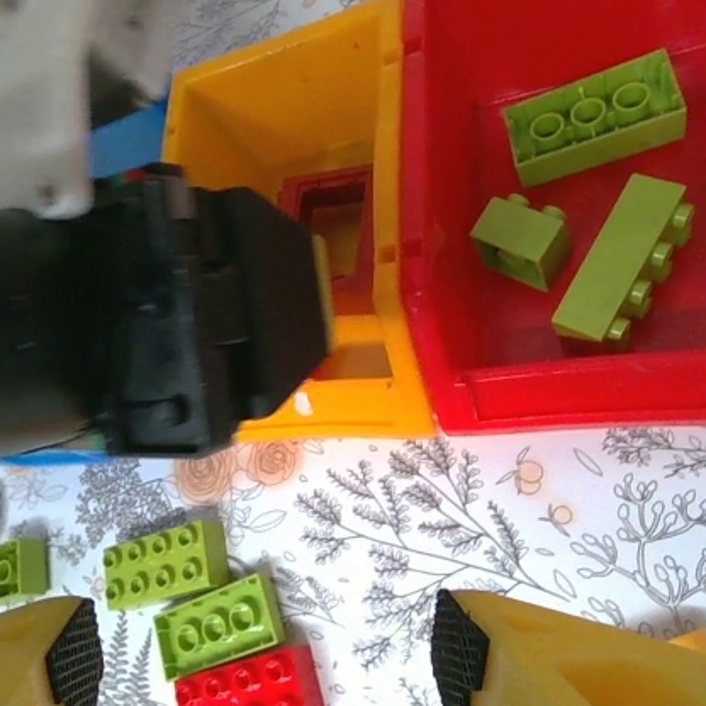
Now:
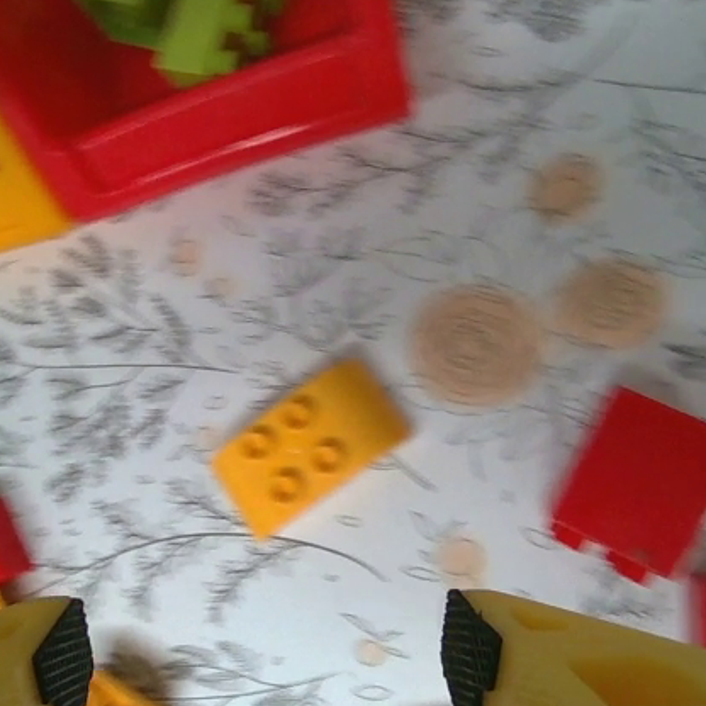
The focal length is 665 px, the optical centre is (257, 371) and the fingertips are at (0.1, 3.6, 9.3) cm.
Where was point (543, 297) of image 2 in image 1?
out of view
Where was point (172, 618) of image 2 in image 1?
out of view
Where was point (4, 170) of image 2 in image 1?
[397, 380]
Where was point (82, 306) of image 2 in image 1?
[416, 493]
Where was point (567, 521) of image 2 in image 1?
out of view
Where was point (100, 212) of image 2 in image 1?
[470, 432]
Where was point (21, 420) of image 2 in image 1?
[337, 579]
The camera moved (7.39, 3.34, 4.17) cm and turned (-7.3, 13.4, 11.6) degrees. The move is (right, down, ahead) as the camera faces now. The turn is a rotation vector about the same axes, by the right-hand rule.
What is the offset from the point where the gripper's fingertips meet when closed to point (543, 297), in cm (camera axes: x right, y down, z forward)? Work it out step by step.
In image 1: out of view, so can't triangulate
Depth by eye ≈ 20.2 cm
Right of the camera = (x - centre x) * depth / focal length = (543 - 257) * 20.2 / 665 = 8.7 cm
Down from the camera = (y - centre y) * depth / focal length = (297 - 371) * 20.2 / 665 = -2.2 cm
From the fingertips = (right, down, depth) - fingertips = (8.7, -2.2, 20.2) - (0.1, 3.6, 9.3) = (8.6, -5.8, 10.9) cm
Would closing now pinch that exact spot? no
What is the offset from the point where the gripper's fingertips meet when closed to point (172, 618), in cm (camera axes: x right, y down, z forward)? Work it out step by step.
In image 1: out of view, so can't triangulate
Depth by eye ≈ 23.5 cm
Right of the camera = (x - centre x) * depth / focal length = (172 - 257) * 23.5 / 665 = -3.0 cm
Down from the camera = (y - centre y) * depth / focal length = (618 - 371) * 23.5 / 665 = 8.7 cm
From the fingertips = (right, down, depth) - fingertips = (-3.0, 8.7, 23.5) - (0.1, 3.6, 9.3) = (-3.1, 5.1, 14.2) cm
Would closing now pinch that exact spot? no
